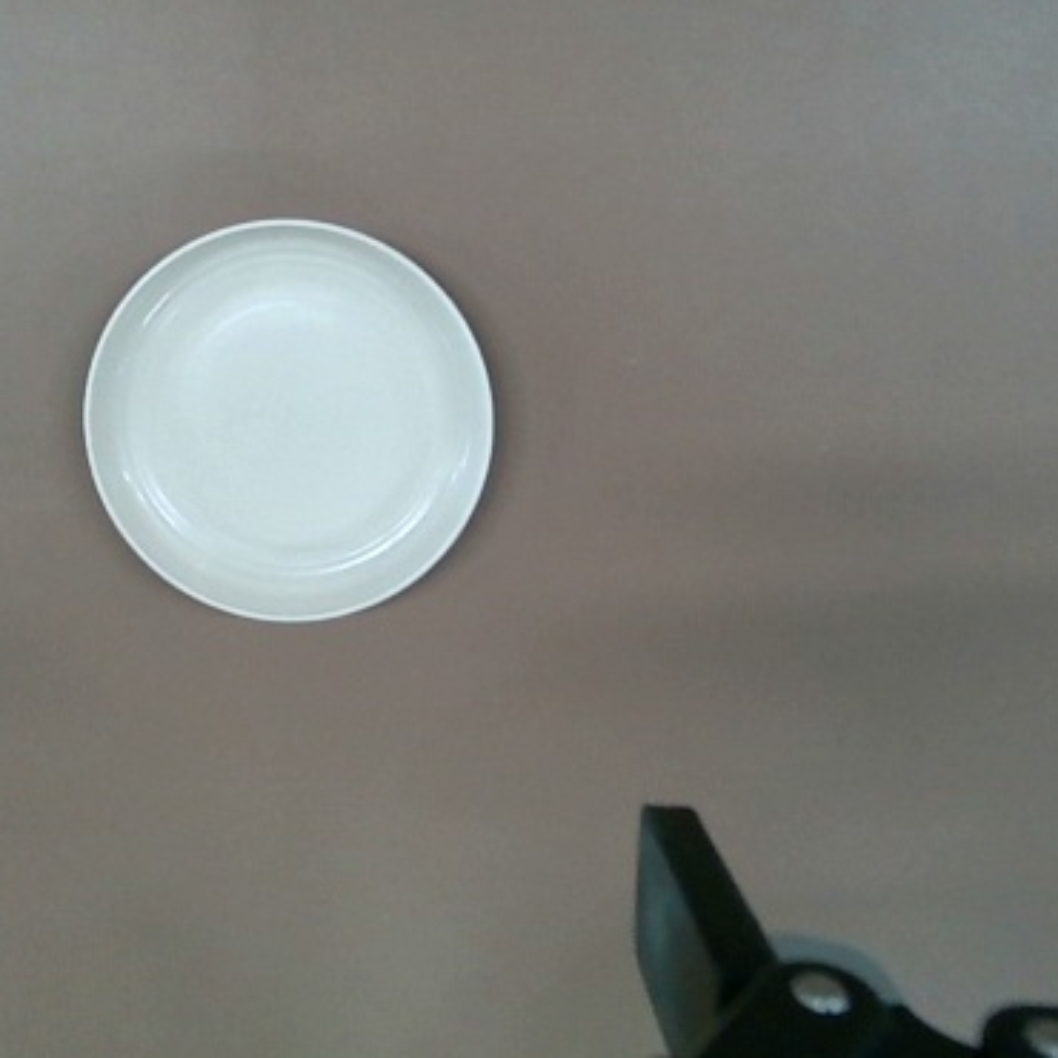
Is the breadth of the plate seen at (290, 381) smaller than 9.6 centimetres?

no

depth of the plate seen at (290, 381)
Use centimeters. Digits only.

55.2

